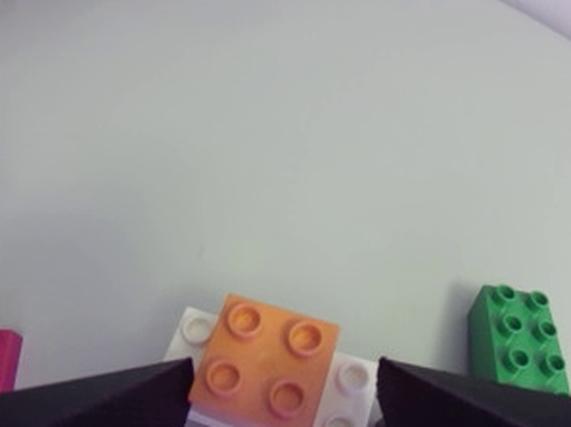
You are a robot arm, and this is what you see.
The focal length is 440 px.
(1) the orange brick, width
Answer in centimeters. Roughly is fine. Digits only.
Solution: 3
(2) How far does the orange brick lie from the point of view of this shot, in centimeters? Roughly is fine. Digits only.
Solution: 10
